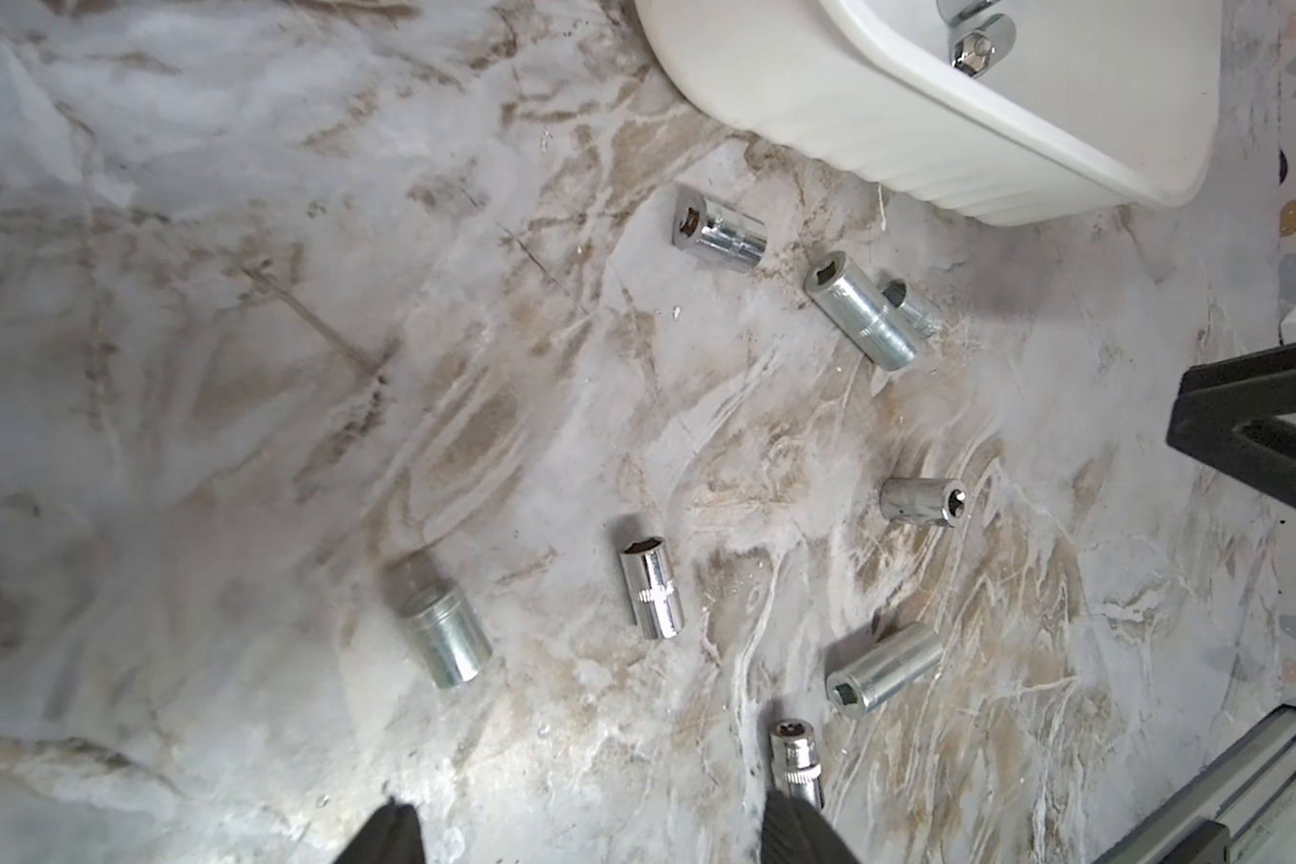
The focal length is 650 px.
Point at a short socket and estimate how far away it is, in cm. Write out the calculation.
Pixel: (641, 560)
Opposite edges: (638, 542), (667, 639)
Size in the image = √((667 - 638)² + (639 - 542)²) = 101 px
Real size ≈ 2.8 cm
Distance = focal length × real size / size in the image = 650 × 2.8 / 101 = 18.0 cm
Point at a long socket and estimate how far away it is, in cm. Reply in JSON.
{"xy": [905, 656], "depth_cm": 23.8}
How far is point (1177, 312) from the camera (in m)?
0.399
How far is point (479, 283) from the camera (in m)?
0.166
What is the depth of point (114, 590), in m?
0.128
